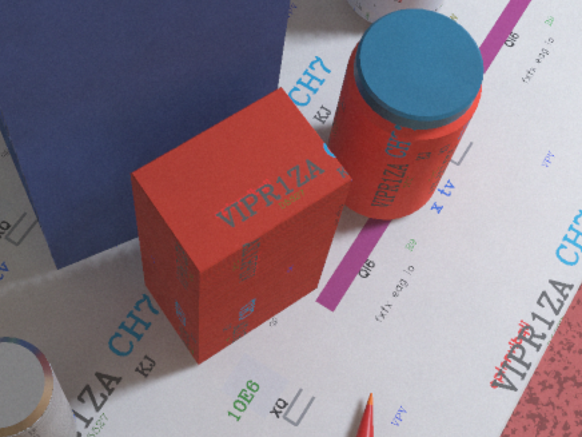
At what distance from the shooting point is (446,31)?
64.8 centimetres

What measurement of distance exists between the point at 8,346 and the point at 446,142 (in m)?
0.280

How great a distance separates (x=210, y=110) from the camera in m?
0.621

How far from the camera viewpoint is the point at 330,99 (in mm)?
798

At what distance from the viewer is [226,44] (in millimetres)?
561

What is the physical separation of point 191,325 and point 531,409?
107.4cm

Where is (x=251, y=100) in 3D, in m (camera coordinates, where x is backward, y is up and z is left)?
(-0.635, 0.069, 0.023)

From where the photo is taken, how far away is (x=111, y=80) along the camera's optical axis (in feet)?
1.774

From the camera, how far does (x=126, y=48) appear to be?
52.0cm

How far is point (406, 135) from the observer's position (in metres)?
0.641

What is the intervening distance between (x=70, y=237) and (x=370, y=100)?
0.212m

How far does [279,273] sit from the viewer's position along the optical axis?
645 mm

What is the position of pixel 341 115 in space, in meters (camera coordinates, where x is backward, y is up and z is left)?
(-0.685, 0.065, -0.032)

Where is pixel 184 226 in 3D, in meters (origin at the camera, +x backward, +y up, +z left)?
(-0.555, -0.004, 0.054)

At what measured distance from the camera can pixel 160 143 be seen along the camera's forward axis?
0.631 m
